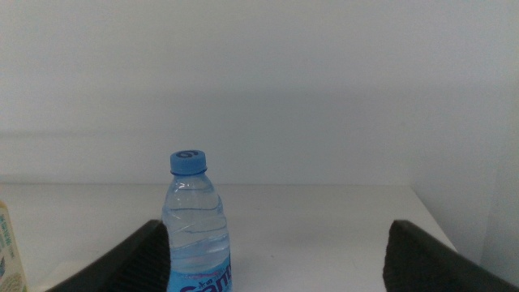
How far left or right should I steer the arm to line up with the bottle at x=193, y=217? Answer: left by 6.5 centimeters
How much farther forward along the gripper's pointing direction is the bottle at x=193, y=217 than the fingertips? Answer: approximately 18.0 centimeters
